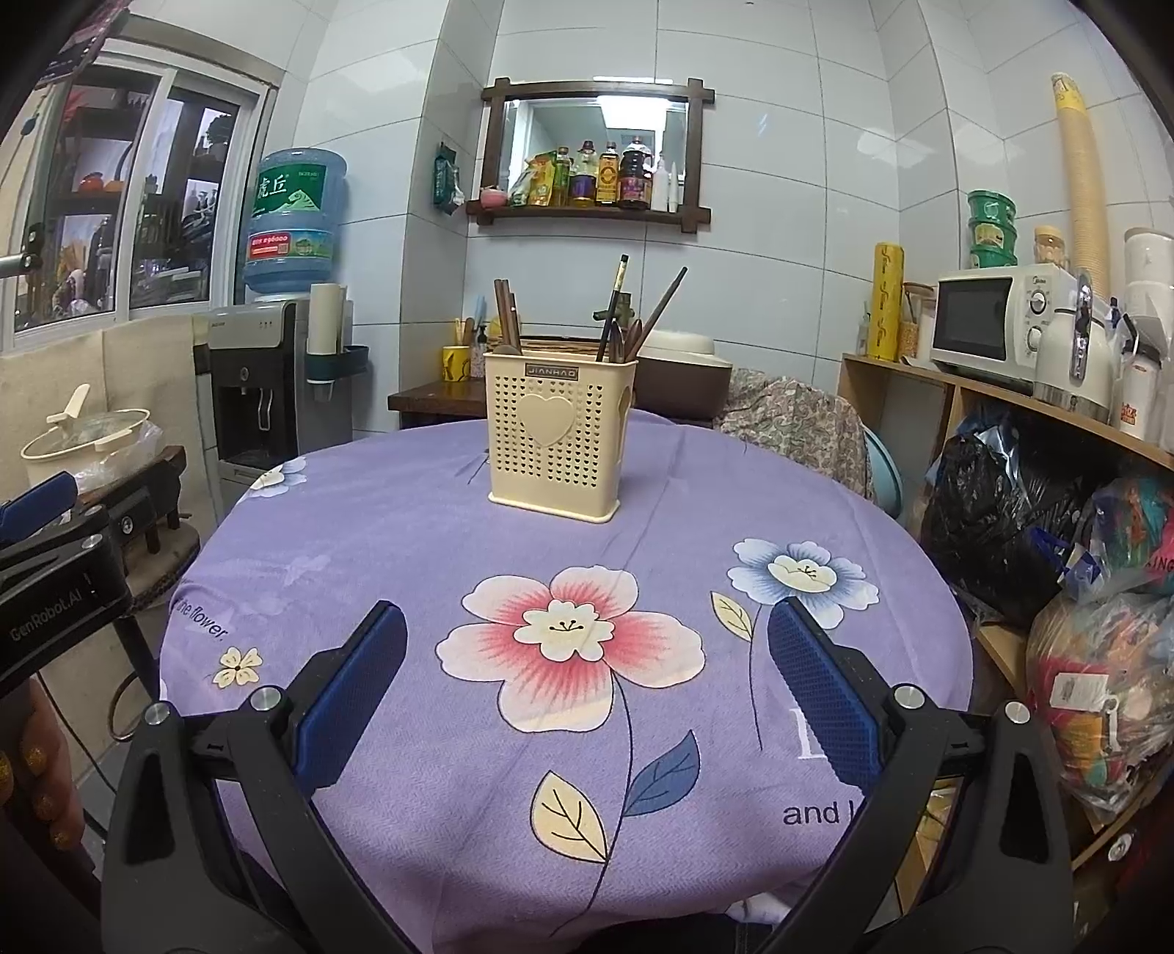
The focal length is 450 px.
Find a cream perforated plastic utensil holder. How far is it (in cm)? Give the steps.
Position in the image: (556, 409)
Edges: (489, 429), (623, 443)
Apparent size = √((623 - 489)² + (443 - 429)²) = 135 px
Real size ≈ 13.6 cm
Depth = focal length × real size / apparent size = 450 × 13.6 / 135 = 45.3 cm
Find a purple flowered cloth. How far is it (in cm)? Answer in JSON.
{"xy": [588, 746], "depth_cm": 19.5}
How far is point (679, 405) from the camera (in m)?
0.957
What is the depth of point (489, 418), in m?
0.445
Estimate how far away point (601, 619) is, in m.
0.299
